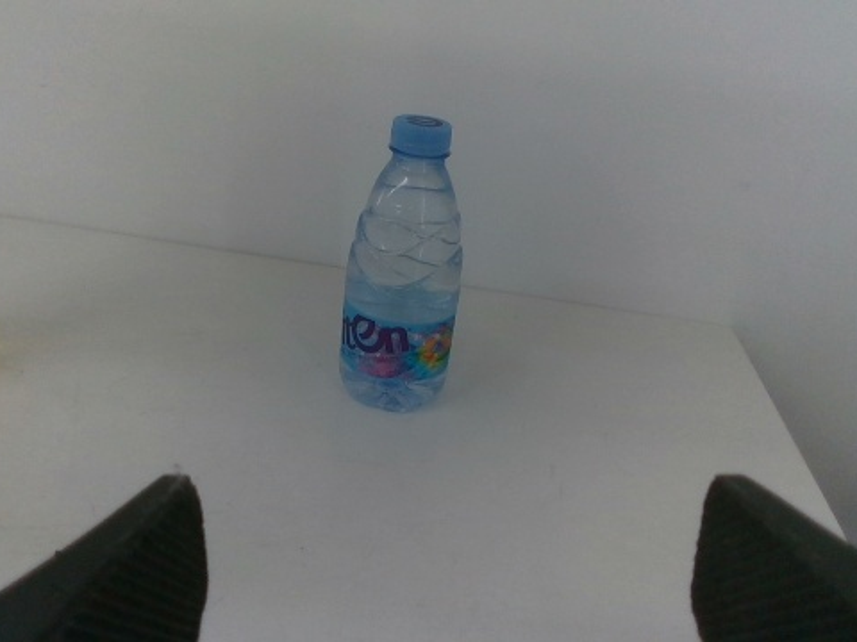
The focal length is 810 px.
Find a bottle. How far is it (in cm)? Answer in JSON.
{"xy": [406, 255], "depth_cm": 42.3}
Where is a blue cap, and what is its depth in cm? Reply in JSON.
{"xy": [422, 132], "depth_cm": 40.0}
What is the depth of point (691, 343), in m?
0.619
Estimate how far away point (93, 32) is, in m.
0.596
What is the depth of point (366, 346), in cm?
45.0
